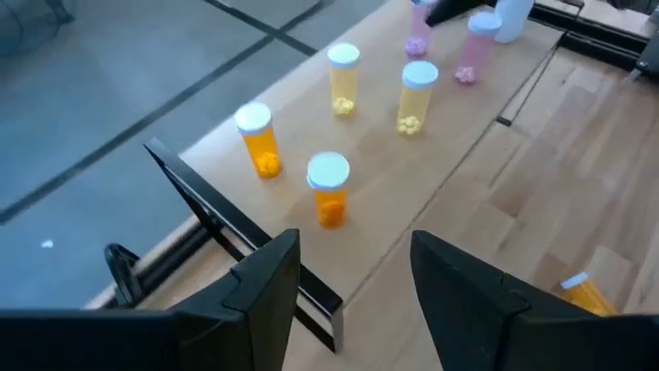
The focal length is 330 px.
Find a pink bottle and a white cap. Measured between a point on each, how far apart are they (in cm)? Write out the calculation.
Pink bottle: at (484, 21), depth: about 28.8 cm
White cap: at (327, 168), depth: about 20.5 cm
Difference across the image: about 19.0 cm
Depth difference = 28.8 - 20.5 = 8.3 cm
Total distance = sqrt(difference across the image^2 + depth difference^2) = sqrt(19.0^2 + 8.3^2) = 20.7 cm
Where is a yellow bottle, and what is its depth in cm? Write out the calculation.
Position in the image: (252, 117)
Edge pixels: (246, 145), (274, 135)
Span in the image = sqrt((274 - 246)^2 + (145 - 135)^2) = 30 px
Actual span: about 2.2 cm
Depth = focal length * actual span / span in the image = 330 * 2.2 / 30 = 24.2 cm
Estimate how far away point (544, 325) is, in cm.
5.2
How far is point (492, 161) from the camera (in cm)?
45.8
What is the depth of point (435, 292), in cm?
8.8
